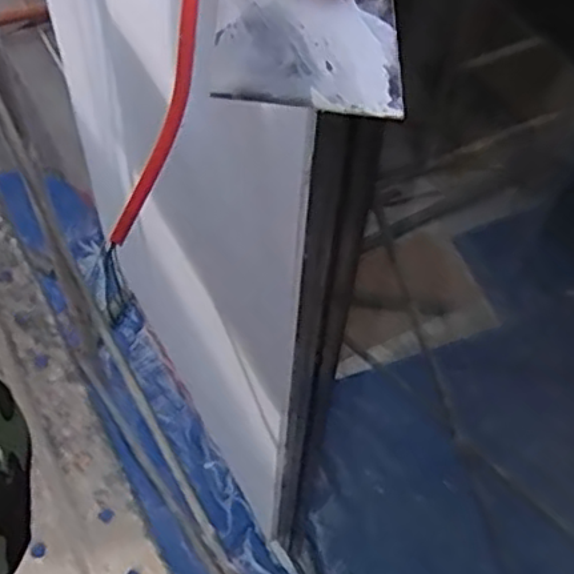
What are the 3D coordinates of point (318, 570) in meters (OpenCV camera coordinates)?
(0.101, 0.891, 2.426)

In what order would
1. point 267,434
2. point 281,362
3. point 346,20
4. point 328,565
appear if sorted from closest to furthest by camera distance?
1. point 346,20
2. point 281,362
3. point 267,434
4. point 328,565

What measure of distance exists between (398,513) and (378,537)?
107 millimetres

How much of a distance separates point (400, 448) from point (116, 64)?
1.67 meters

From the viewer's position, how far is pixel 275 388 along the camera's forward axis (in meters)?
1.51

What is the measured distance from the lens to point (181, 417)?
111.93 inches

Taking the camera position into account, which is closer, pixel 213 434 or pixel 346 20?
pixel 346 20

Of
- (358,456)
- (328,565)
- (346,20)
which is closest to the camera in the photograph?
(346,20)

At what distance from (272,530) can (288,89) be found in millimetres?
2298

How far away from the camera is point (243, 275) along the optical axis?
1362 millimetres

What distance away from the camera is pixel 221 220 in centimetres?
136.0

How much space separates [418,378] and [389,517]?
1.687 ft

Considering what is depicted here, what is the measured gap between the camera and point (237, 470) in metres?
2.62

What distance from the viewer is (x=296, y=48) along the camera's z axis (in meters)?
0.39

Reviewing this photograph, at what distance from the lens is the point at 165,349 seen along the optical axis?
2911 millimetres

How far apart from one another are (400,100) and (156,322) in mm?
2604

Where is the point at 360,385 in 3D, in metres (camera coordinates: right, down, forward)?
(0.270, 0.361, 2.801)

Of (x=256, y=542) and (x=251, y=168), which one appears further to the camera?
(x=256, y=542)

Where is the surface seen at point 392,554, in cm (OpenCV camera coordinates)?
(33.8, 85.6, 246.4)

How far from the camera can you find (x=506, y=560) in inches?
94.88

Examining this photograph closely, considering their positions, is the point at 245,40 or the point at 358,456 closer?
the point at 245,40

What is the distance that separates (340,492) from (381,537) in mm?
204

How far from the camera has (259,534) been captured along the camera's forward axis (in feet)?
8.26
